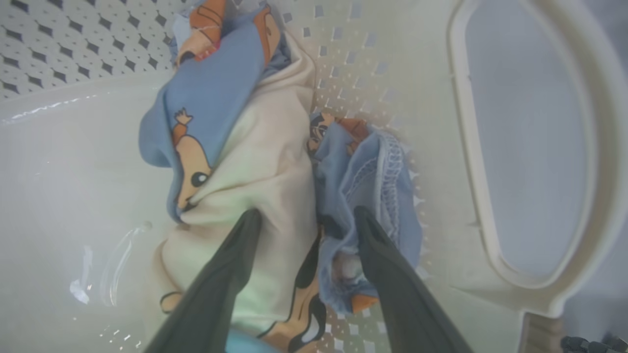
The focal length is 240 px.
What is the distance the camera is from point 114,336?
198 millimetres

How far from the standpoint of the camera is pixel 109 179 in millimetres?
208

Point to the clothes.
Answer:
(265,162)

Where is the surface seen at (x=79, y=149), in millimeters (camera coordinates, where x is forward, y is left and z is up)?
(191, 192, 32)

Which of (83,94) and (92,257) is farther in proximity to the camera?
(92,257)

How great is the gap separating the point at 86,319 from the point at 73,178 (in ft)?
0.402

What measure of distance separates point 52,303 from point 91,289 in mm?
32

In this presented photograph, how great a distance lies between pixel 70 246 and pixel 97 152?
8.4 centimetres

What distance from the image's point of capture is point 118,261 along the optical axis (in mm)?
210

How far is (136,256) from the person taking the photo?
0.213 m

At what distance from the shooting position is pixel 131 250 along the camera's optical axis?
0.213 meters

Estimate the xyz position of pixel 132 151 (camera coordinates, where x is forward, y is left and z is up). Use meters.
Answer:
(0.208, 0.158, 0.033)

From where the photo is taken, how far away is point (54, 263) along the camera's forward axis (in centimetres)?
19.5

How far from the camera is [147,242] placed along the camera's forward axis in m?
0.216

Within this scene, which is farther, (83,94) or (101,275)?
(101,275)

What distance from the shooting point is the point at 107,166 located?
0.205 meters

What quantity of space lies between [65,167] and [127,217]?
0.206 feet
